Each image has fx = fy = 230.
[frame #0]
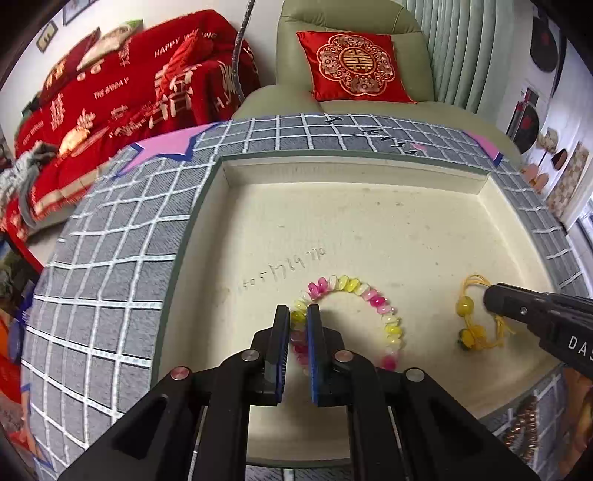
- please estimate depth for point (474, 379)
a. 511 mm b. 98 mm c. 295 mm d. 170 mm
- b
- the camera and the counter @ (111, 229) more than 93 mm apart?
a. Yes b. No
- a
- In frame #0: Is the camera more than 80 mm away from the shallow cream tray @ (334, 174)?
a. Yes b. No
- a
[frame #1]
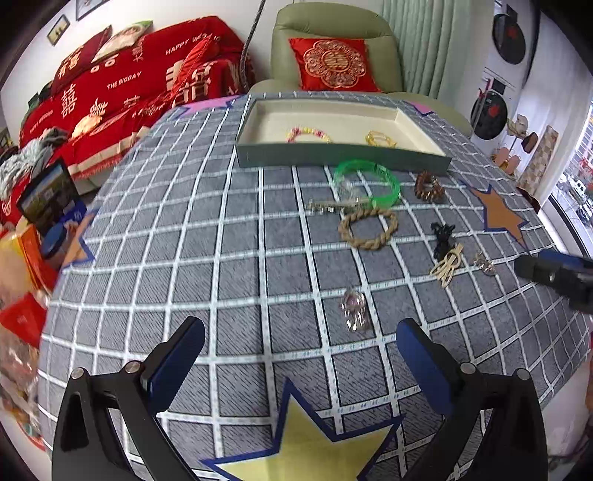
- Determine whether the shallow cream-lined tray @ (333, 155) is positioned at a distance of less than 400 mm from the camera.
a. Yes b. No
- a
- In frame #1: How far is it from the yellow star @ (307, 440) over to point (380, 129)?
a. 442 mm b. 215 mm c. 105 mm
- a
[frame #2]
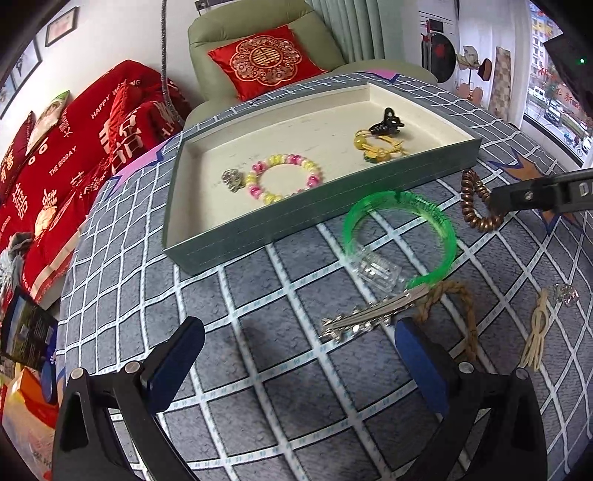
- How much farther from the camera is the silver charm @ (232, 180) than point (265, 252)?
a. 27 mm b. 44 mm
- b
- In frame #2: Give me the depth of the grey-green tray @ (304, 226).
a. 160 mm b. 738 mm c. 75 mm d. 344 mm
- a
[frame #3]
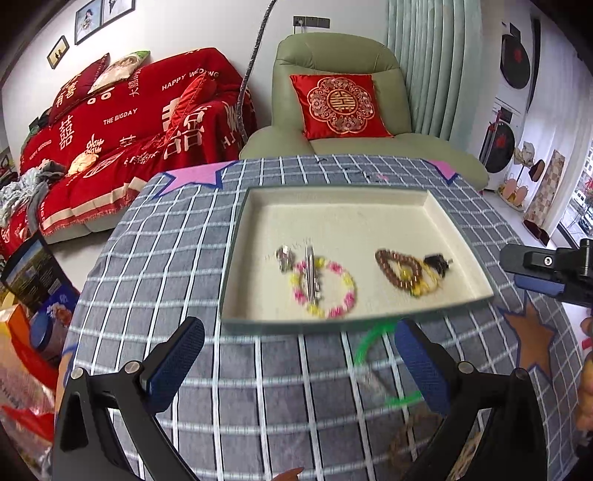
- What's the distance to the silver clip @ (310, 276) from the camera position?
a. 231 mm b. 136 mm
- a
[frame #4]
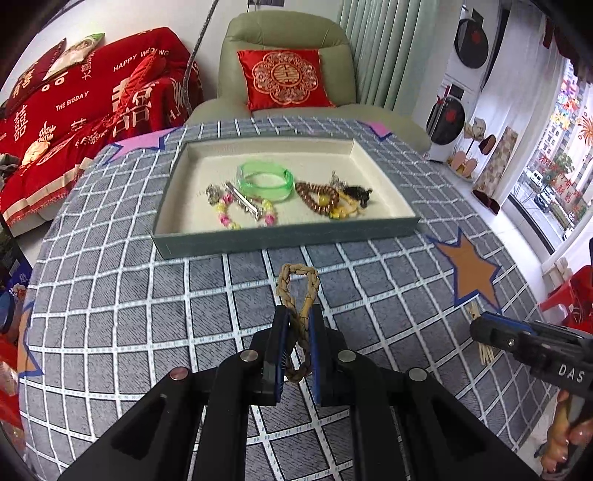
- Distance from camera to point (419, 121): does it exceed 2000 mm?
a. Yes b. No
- b
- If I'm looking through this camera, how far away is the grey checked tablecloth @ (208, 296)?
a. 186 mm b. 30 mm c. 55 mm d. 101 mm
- a
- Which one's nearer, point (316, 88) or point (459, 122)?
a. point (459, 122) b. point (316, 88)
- b
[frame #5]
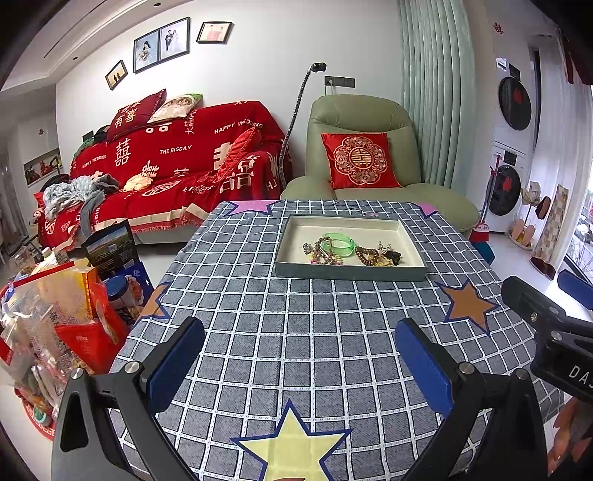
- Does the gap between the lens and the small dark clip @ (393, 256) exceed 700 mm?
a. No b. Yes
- a
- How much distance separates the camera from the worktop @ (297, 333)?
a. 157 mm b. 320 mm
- b
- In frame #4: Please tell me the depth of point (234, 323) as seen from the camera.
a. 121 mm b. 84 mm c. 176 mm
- c
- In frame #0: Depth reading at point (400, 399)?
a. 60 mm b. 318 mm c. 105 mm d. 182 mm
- a
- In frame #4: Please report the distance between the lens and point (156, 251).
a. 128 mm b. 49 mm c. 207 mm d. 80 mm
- c
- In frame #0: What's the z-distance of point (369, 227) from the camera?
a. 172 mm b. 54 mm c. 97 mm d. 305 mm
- a
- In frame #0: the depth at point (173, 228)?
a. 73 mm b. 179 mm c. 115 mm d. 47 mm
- b
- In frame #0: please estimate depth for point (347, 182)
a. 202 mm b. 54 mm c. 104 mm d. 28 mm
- a
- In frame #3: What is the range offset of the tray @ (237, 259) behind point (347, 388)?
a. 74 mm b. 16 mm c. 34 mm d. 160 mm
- a
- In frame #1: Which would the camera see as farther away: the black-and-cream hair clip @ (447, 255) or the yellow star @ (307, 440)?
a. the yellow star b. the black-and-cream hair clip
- b
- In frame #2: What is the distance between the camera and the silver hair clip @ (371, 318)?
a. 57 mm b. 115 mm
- b
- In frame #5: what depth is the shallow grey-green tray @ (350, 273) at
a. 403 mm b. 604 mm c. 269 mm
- a
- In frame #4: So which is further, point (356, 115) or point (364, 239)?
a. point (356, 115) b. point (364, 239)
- a
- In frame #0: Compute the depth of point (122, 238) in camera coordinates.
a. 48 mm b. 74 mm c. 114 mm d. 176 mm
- d
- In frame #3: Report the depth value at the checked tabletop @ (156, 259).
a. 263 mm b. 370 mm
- a
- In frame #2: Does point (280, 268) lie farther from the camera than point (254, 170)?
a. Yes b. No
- b
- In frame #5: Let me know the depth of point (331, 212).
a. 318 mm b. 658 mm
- b
